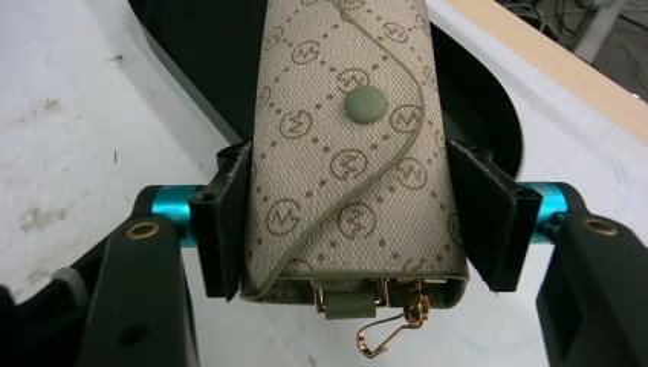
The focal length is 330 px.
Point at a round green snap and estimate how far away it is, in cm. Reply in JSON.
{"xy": [364, 103], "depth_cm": 8.7}
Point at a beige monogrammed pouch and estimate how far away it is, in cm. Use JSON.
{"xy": [352, 153], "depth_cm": 8.6}
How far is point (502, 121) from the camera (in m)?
0.202
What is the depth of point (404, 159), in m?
0.087
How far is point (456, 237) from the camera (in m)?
0.086
